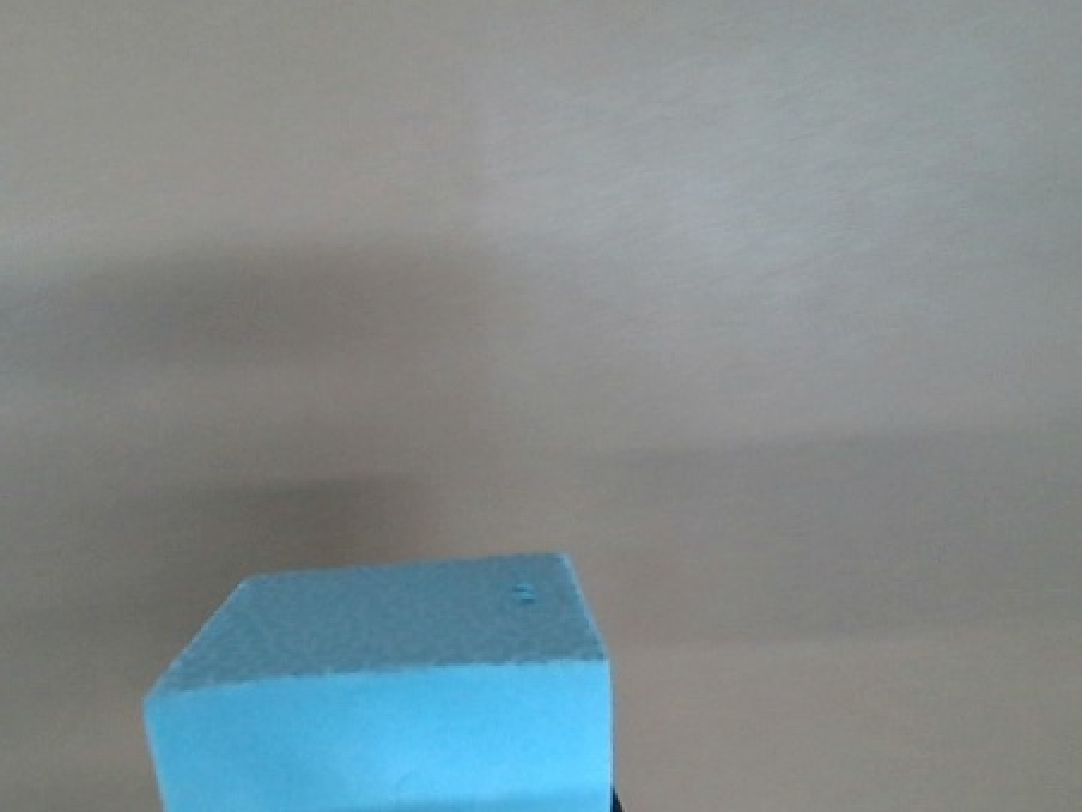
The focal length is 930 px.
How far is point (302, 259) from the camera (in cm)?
26.7
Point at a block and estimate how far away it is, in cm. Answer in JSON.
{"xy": [381, 741], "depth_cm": 11.8}
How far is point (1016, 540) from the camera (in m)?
0.28
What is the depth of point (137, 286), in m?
0.27
